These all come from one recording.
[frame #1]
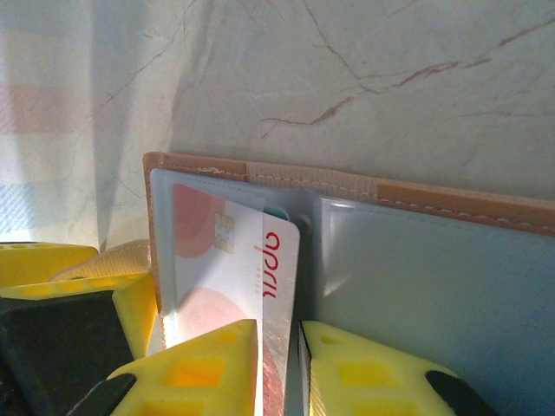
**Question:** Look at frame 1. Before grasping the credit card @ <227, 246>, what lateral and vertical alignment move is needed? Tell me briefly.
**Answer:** Just 0.015m to the left and 0.017m up.

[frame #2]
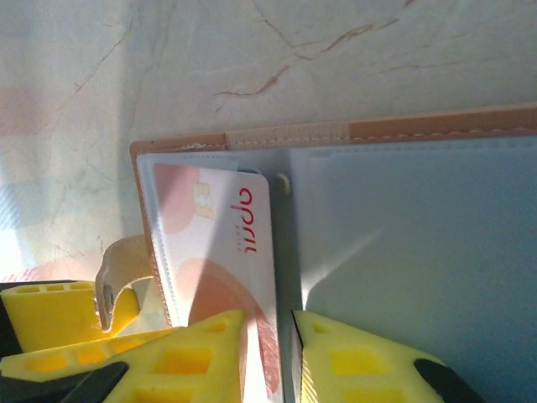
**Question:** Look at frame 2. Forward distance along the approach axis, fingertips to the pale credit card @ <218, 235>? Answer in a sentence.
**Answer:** The pale credit card @ <218, 235> is 0.017m ahead.

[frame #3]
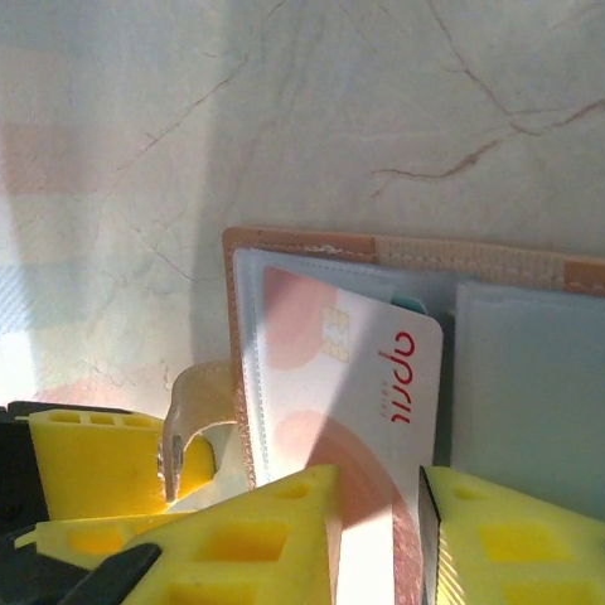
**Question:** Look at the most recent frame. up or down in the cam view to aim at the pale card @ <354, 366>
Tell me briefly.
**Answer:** Looks like up.

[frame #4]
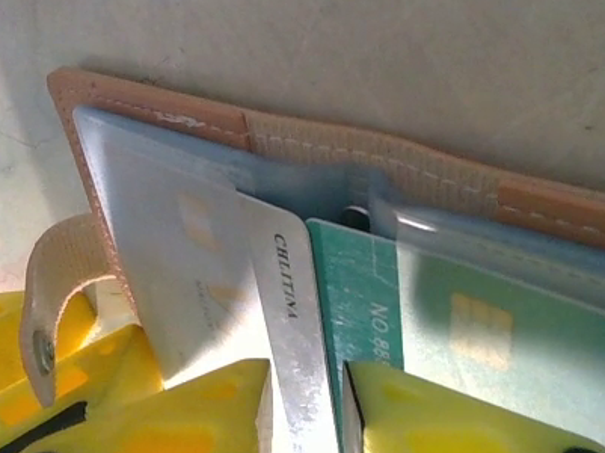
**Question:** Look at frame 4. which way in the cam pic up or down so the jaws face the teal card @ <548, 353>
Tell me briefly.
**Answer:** Up, toward the teal card @ <548, 353>.

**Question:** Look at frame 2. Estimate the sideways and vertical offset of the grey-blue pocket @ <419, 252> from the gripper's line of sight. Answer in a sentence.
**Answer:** Move 0.030m to the right and 0.035m up.

